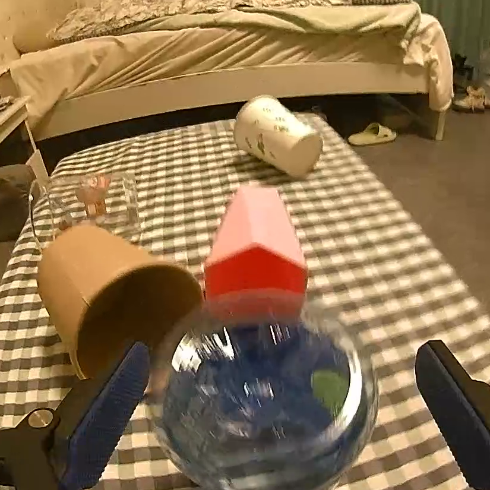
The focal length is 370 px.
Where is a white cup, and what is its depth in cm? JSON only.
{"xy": [278, 137], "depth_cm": 36.1}
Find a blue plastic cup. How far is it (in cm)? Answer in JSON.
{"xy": [266, 407], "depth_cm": 9.5}
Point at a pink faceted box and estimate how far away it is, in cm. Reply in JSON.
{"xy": [257, 247], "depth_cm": 20.6}
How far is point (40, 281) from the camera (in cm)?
19.6
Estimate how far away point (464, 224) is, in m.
1.139
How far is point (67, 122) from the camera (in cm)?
123.1
